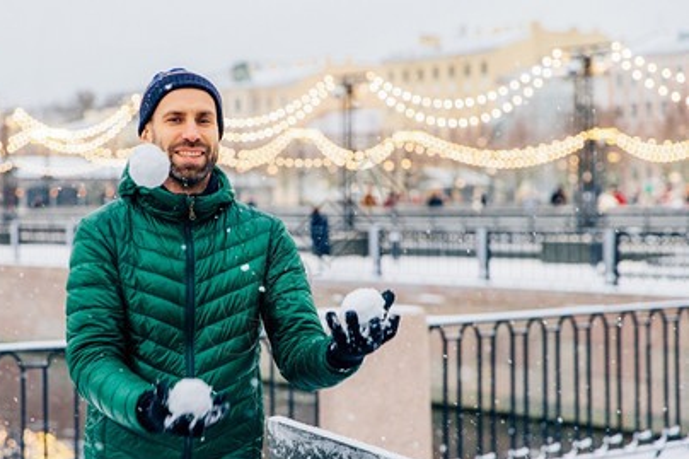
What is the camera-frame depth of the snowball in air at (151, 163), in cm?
246.3
